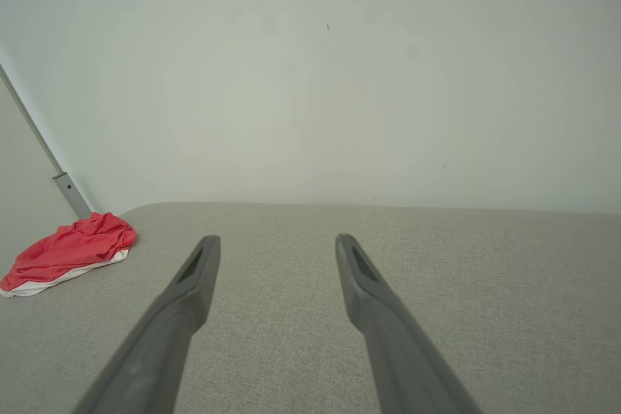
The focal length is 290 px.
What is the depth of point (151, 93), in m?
0.649
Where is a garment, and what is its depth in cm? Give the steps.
Position in the image: (69, 254)
Opposite edges: (4, 277), (131, 226)
Span in pixels = √((131 - 4)² + (277 - 226)²) = 137 px
Real span ≈ 21.0 cm
Depth = focal length · real span / span in pixels = 290 · 21.0 / 137 = 44.5 cm
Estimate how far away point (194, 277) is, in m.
0.085
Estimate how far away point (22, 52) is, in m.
0.739
